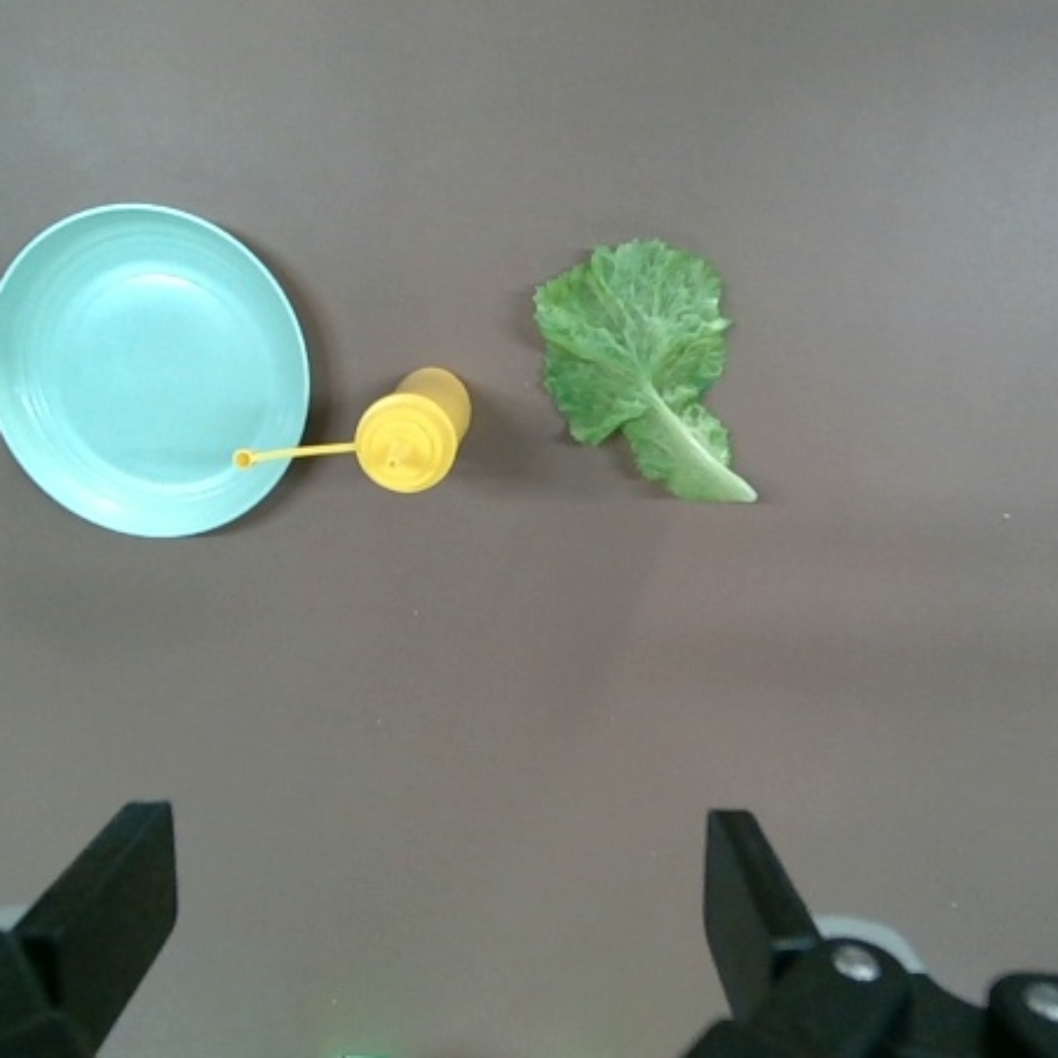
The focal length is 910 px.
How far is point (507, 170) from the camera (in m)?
0.53
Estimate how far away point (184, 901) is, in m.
0.65
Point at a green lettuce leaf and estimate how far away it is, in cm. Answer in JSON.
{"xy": [634, 324], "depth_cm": 53.4}
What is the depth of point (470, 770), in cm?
62.1
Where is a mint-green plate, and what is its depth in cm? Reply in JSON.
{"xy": [144, 353], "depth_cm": 55.8}
